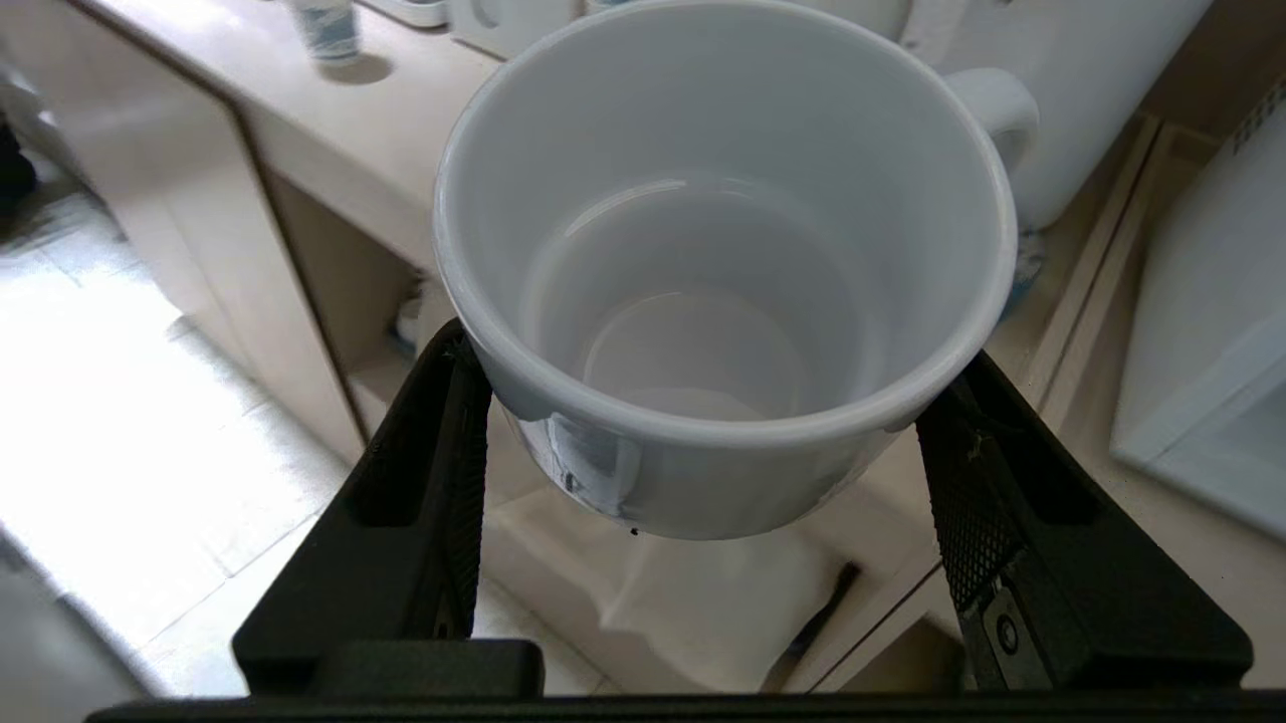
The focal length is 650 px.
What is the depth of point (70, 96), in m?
1.069
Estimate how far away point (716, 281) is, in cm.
14.3
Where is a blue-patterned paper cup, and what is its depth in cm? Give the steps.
Pixel: (337, 28)
Edge pixels: (300, 32), (358, 32)
Size in pixels = 358 − 300 = 58 px
Physical size ≈ 6.0 cm
Distance from the camera = focal length × physical size / size in pixels = 650 × 6.0 / 58 = 67.2 cm
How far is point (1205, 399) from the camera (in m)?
0.385
